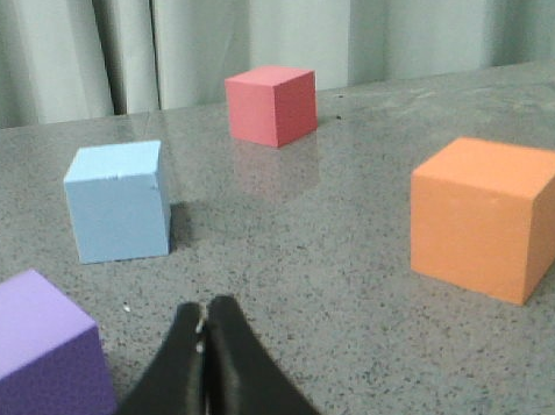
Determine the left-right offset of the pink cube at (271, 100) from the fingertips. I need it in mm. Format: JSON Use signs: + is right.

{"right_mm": 56}

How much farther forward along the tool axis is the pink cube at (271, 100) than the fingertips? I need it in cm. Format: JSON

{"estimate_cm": 41.5}

